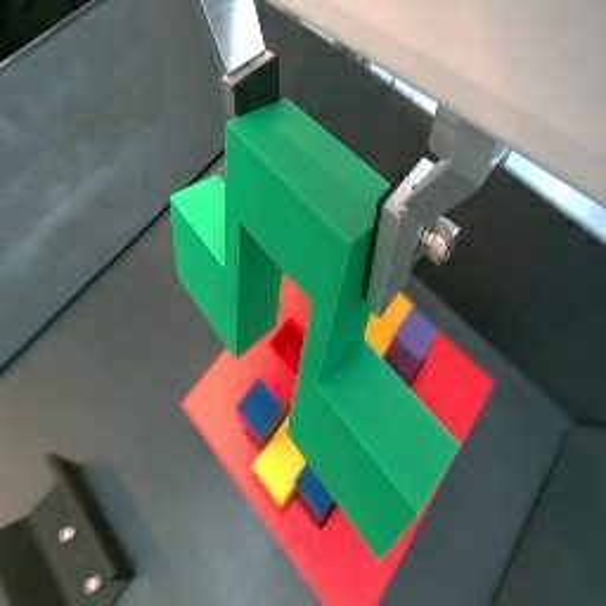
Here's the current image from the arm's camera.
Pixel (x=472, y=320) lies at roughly 17.8 in from the camera.
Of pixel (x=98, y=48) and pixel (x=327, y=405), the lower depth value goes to pixel (x=327, y=405).
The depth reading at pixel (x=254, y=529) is 15.2 in.
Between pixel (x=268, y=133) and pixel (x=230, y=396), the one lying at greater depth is pixel (x=230, y=396).
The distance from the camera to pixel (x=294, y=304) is 16.5 in.
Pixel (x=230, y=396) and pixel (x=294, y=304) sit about 4.1 in from each other.
